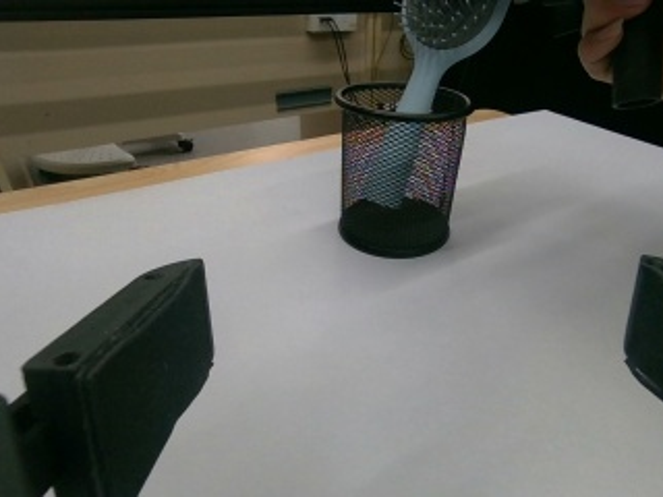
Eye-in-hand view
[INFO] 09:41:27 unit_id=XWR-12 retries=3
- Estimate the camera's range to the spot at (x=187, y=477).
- 17.9 centimeters
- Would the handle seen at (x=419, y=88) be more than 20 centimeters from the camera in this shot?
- yes
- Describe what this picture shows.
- Two dark gripper fingers frame a white-covered table with a hairbrush standing in a black mesh cup, and part of a hand holding something dark is at the upper right.
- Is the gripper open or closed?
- It is open.
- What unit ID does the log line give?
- The unit ID in the log line is XWR-12.
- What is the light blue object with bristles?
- A hairbrush.
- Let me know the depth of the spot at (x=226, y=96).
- 143.4 centimeters
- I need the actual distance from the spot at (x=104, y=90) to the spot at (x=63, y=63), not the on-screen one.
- 10.7 centimeters
